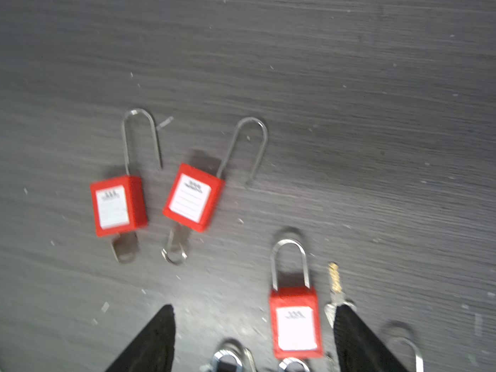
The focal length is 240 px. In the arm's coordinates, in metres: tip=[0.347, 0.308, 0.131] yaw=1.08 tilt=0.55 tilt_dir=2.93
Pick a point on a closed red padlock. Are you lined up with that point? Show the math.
Closed red padlock: pixel (296, 328)
Going straight down, the gripper lands at: (277, 249)
Error right in the picture ≈ 0.016 m
Error up in the picture ≈ -0.054 m
Picture right, in the arm's axes = (cos(yaw), sin(yaw)) = (cos(1.08), sin(1.08)) = (0.471, 0.882)
Picture up, in the arm's axes = (-sin(yaw), cos(yaw)) = (-0.882, 0.471)
Move = error right · picture right + error up · picture up = 0.016 · (0.471, 0.882) + (-0.054) · (-0.882, 0.471) = (0.055, -0.011) m
Target = tip + move = (0.347, 0.308) + (0.055, -0.011) = (0.402, 0.297) m
Length of the move = √(0.055² + (-0.011)²) = 0.056 m
Lined up (within 0.02 m)? 0.056 ≥ 0.02, so no
